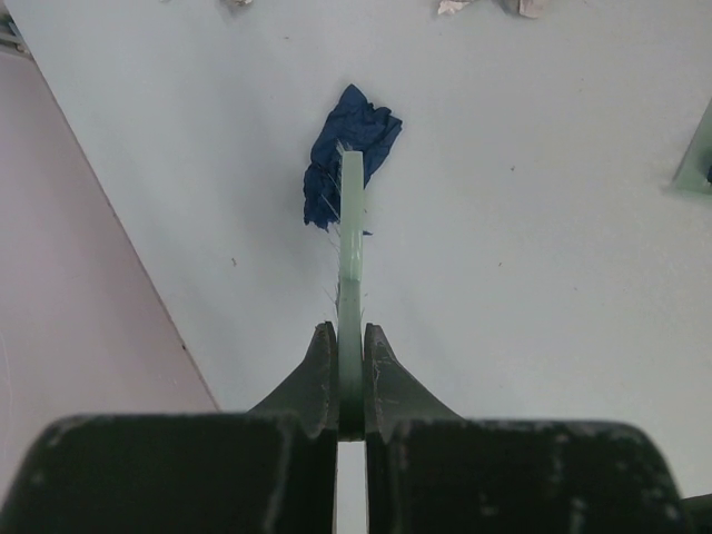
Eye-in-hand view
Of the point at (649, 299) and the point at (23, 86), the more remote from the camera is the point at (23, 86).
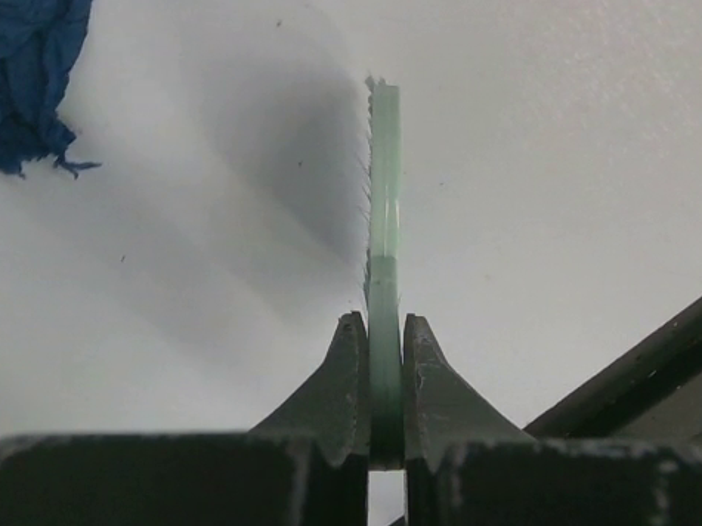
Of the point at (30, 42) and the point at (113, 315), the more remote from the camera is the point at (113, 315).
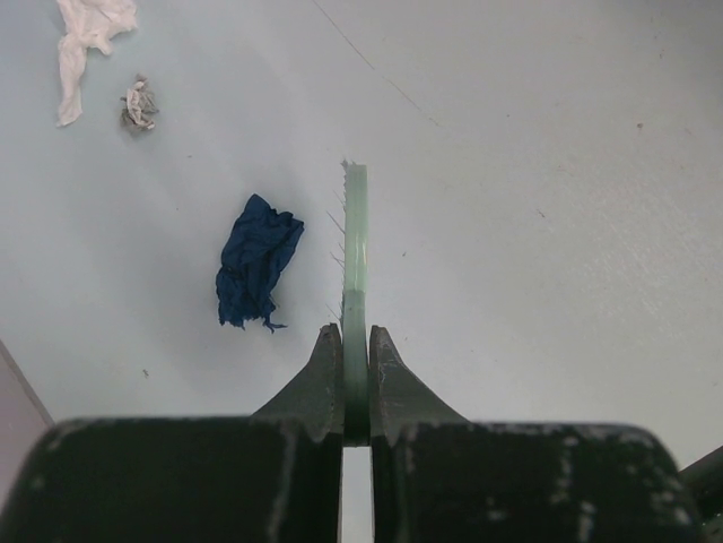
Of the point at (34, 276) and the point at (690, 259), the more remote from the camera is the point at (34, 276).
